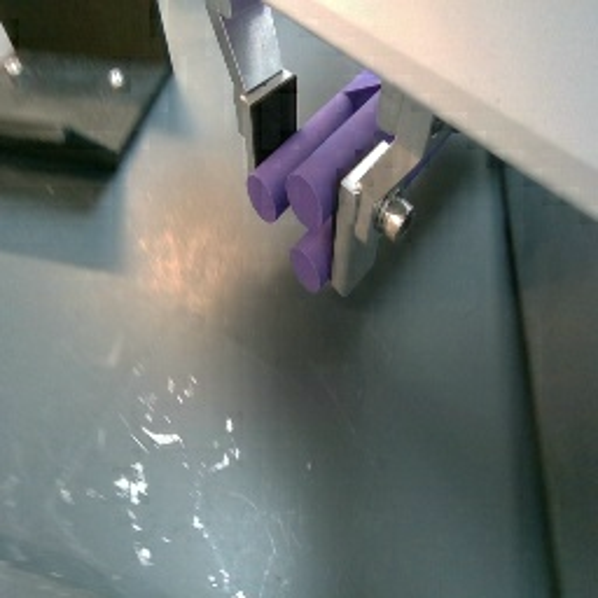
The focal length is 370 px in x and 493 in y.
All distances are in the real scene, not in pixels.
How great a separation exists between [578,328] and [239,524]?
4.96 inches

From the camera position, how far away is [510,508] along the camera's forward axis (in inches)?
4.67

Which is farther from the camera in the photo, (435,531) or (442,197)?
(442,197)

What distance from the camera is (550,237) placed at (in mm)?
147

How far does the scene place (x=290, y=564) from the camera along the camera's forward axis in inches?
4.50

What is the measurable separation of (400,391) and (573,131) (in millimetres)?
93

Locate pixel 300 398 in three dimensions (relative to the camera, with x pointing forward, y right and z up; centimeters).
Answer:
(13.9, 0.3, -2.8)

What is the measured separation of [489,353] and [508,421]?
21mm

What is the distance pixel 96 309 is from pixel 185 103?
0.121 m

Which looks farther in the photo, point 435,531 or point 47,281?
point 47,281

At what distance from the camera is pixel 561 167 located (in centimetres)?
6.1

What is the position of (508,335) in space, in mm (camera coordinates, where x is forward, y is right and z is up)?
(147, 88, -11)

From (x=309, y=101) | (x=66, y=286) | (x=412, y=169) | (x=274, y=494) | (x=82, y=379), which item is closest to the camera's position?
(x=412, y=169)

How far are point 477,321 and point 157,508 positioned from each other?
0.134 m

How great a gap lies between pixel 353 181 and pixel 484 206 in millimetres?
104

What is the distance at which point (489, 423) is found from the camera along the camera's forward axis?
0.131m

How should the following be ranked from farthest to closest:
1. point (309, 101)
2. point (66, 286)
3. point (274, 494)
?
point (309, 101)
point (66, 286)
point (274, 494)

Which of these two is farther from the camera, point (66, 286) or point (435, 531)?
point (66, 286)

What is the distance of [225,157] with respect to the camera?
20.5 centimetres

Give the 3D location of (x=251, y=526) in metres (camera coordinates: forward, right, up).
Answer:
(0.120, -0.014, -0.056)

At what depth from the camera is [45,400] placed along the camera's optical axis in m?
0.143

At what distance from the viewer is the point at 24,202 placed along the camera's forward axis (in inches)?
7.68

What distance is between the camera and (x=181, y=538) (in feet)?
0.390
